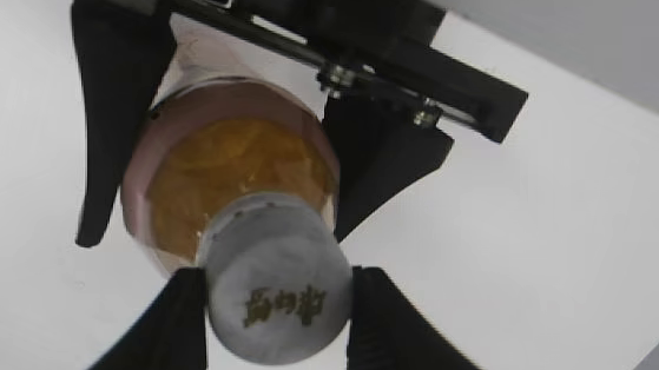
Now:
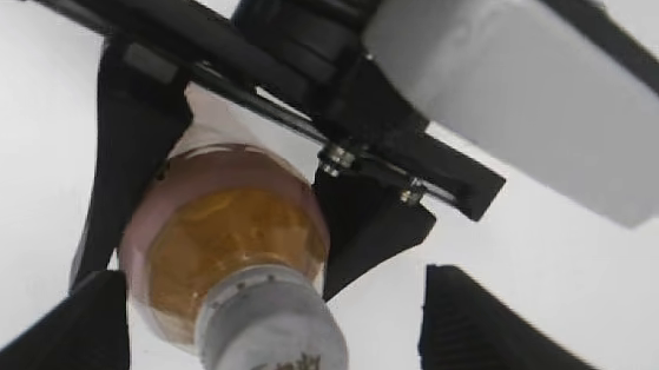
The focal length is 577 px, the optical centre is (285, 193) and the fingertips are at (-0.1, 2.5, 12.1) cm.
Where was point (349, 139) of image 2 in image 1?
[347, 55]
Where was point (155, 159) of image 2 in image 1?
[145, 97]
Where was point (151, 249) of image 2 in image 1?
[150, 187]
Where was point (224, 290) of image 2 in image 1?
[222, 219]
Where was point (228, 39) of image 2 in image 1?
out of view
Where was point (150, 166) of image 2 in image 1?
[142, 105]
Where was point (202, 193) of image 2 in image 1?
[197, 126]
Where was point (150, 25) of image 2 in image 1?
out of view
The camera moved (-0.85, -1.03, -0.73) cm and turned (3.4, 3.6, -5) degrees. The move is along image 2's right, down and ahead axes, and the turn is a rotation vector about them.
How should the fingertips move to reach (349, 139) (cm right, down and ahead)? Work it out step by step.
In image 1: (347, 55)
Lens distortion: small
With the camera's turn undone = (347, 55) rotated by (-3.4, -3.6, 5) degrees = (320, 96)
Parallax in y = 96 − 139 = -43 px
Pixels from centre = 96 − 193 = -97 px
Depth = (focal length × move down − pixels from centre × move ahead) ÷ parallax = (577 × (-1.03) − (-97) × (-0.73)) ÷ (-43) = (-594.31 − 70.81) ÷ (-43) = -665.12 ÷ (-43) = 15.5 cm
Right of the camera = (x − centre x) × depth ÷ focal length = (349 − 285) × 15.5 ÷ 577 = 1.7 cm
Down from the camera = (y − centre y) × depth ÷ focal length = (139 − 193) × 15.5 ÷ 577 = -1.5 cm
From the fingertips = (right, down, depth) − fingertips = (1.7, -1.5, 15.5) − (-0.1, 2.5, 12.1) = (1.8, -4.0, 3.4) cm
Is that point where the fingertips would close? no
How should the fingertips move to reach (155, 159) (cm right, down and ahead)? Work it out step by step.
In image 1: (145, 97)
Lens distortion: small
With the camera's turn undone = (145, 97) rotated by (-3.4, -3.6, 5) degrees = (115, 117)
Parallax in y = 117 − 159 = -42 px
Pixels from centre = 117 − 193 = -76 px
Depth = (focal length × move down − pixels from centre × move ahead) ÷ parallax = (577 × (-1.03) − (-76) × (-0.73)) ÷ (-42) = (-594.31 − 55.48) ÷ (-42) = -649.79 ÷ (-42) = 15.5 cm
Right of the camera = (x − centre x) × depth ÷ focal length = (155 − 285) × 15.5 ÷ 577 = -3.5 cm
Down from the camera = (y − centre y) × depth ÷ focal length = (159 − 193) × 15.5 ÷ 577 = -0.9 cm
From the fingertips = (right, down, depth) − fingertips = (-3.5, -0.9, 15.5) − (-0.1, 2.5, 12.1) = (-3.4, -3.4, 3.4) cm
Is that point where the fingertips would close? no
